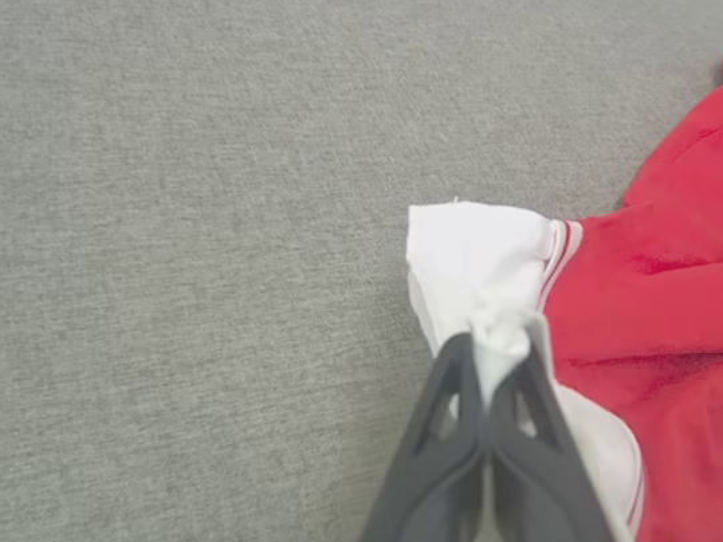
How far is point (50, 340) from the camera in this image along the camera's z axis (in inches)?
7.92

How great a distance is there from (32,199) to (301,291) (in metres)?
0.086

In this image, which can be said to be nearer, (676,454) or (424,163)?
(676,454)

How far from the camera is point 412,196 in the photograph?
0.257 meters

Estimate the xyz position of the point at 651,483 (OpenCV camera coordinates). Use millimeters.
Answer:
(94, 69, 198)

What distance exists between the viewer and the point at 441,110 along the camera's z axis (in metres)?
0.294

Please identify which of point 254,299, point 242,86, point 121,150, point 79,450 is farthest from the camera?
point 242,86

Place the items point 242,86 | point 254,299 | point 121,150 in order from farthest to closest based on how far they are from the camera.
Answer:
point 242,86 > point 121,150 > point 254,299

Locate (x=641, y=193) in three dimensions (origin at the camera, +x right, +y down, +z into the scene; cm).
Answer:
(12.3, -3.6, 27.5)

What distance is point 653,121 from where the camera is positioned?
0.326 meters

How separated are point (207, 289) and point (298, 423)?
5.2 centimetres

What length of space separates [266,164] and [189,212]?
0.115 feet

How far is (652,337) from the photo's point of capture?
22.1 centimetres

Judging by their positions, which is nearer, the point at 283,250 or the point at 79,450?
the point at 79,450

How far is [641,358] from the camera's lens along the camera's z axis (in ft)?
0.741

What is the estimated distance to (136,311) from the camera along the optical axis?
21.0cm

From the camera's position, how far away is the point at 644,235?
25.8 cm

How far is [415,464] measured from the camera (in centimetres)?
7.5

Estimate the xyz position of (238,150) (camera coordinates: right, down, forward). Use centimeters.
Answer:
(-4.3, -4.4, 25.7)

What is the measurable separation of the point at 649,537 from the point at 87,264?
0.620ft

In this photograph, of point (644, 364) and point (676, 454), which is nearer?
point (676, 454)

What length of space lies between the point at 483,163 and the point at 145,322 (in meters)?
0.146
